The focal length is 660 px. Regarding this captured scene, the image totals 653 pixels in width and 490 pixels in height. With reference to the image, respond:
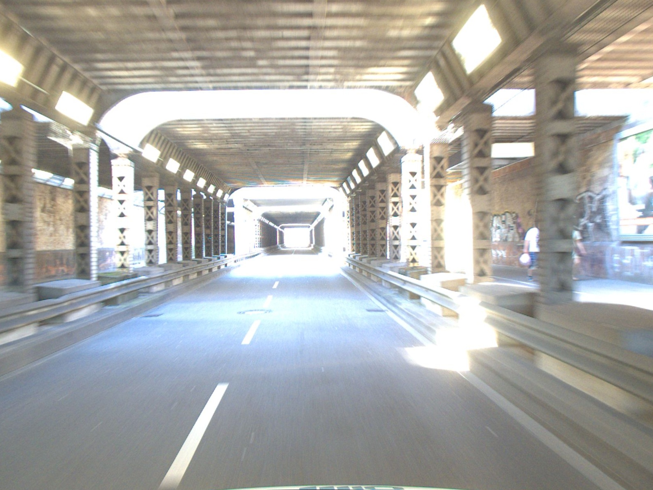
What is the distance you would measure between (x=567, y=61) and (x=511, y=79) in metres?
3.05

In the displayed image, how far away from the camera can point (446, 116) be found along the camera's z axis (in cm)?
1367

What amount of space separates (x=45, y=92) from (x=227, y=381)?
265 inches

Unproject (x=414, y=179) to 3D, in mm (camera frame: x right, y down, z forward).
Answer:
(2360, -1696, 17754)

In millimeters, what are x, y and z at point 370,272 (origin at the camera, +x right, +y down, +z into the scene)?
(1698, 1026, 25321)

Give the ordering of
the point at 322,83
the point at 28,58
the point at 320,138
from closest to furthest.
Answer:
the point at 28,58, the point at 322,83, the point at 320,138

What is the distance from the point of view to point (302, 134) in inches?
827

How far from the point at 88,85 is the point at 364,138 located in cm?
1087

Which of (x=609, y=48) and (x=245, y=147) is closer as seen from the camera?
(x=609, y=48)

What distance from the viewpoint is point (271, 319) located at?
13.4 m

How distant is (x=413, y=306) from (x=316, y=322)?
7.26 feet

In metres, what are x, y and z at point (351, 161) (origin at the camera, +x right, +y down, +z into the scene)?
(1.08, -3.47, 28.82)

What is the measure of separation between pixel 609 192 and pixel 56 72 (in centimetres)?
948

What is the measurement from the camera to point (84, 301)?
12548mm

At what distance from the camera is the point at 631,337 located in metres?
5.27

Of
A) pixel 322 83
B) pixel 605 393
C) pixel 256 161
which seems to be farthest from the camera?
pixel 256 161

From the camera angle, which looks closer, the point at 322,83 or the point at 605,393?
the point at 605,393

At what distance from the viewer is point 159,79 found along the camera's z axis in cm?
1327

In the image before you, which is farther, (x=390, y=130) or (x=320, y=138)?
(x=320, y=138)

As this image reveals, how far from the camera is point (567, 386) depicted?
6194 millimetres

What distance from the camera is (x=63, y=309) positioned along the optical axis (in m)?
11.3

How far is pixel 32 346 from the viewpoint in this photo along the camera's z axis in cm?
933

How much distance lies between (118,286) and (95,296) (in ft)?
4.77
